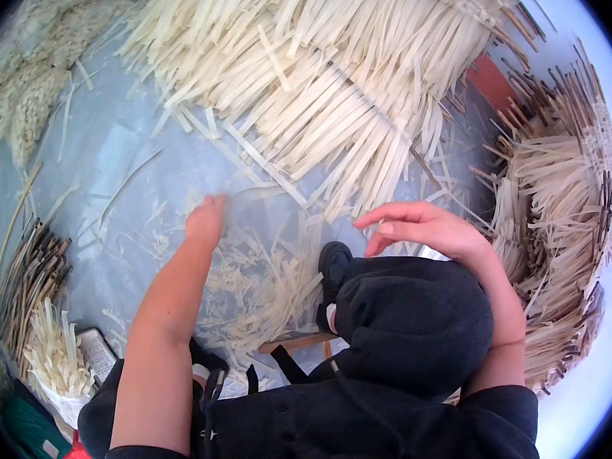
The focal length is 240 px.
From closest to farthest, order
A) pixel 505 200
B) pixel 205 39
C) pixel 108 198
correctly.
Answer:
pixel 205 39
pixel 108 198
pixel 505 200

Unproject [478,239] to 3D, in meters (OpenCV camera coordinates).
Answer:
(0.208, 0.012, 0.227)

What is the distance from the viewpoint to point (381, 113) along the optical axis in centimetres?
52.9

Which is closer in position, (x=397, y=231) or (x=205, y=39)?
(x=397, y=231)

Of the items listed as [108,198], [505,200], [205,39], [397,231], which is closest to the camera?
[397,231]

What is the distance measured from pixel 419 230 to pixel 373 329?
0.395 feet

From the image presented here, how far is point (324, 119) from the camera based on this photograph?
0.516m

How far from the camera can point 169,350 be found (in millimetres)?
216

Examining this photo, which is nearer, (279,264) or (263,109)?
(263,109)

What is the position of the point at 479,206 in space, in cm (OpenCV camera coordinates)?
(69.4, -8.8, 74.9)

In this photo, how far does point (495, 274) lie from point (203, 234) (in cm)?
46.9

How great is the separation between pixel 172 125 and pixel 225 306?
1.604 ft

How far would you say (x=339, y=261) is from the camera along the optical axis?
56.8 centimetres

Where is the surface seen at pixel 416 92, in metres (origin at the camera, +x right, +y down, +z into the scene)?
(0.320, -0.392, 0.535)

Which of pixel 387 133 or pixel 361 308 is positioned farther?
pixel 387 133

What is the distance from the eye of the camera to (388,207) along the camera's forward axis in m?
0.270

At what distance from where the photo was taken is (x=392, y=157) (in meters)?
0.564

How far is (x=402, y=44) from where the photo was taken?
44.6 cm

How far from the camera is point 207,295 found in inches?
21.70

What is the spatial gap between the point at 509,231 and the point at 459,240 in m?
0.606

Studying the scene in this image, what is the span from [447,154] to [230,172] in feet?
2.324

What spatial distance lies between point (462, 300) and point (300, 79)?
53.9 cm

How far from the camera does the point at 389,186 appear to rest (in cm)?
59.6
